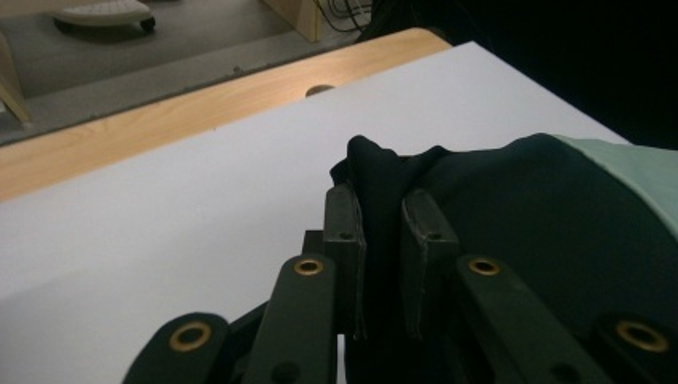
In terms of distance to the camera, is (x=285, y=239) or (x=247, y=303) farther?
(x=285, y=239)

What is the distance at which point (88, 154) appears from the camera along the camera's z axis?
1.134ft

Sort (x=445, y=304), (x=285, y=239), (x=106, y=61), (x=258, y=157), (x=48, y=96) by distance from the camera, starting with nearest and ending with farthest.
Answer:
(x=445, y=304), (x=285, y=239), (x=258, y=157), (x=48, y=96), (x=106, y=61)

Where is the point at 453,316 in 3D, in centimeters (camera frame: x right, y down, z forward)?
(2.4, 2.6, 7.3)

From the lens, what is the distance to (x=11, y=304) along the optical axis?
234 millimetres

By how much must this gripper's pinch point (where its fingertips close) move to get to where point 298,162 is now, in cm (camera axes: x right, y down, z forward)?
(-5.0, -3.6, 22.2)

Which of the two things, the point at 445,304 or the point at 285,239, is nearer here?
the point at 445,304

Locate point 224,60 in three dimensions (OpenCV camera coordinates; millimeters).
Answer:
(-496, -567, 1488)

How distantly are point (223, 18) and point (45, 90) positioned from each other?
824 millimetres

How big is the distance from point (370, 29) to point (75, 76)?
116.8 cm

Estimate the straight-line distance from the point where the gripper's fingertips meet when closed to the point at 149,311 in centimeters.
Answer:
20.3

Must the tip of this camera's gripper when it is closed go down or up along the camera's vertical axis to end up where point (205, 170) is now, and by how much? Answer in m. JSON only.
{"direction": "up", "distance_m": 0.027}

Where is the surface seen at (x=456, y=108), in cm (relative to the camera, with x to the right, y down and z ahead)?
(13.8, -9.9, 41.1)

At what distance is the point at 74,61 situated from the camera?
1.391 metres

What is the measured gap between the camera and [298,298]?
2.44 inches

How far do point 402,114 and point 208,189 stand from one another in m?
0.223

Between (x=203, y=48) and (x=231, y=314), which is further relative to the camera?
(x=203, y=48)

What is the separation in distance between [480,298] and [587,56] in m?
1.123

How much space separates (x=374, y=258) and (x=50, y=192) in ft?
1.060

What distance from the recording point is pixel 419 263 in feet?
0.258

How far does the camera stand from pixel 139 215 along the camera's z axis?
28.5 centimetres

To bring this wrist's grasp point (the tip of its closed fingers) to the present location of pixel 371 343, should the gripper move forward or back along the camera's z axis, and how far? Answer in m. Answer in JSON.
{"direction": "back", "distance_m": 0.022}

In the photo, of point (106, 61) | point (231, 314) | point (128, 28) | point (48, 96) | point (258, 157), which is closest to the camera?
point (231, 314)

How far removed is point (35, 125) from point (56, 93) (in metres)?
0.176

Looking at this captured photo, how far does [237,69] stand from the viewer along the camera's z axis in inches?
57.30

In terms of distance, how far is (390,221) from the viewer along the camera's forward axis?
96mm

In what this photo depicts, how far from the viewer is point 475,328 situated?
60 mm
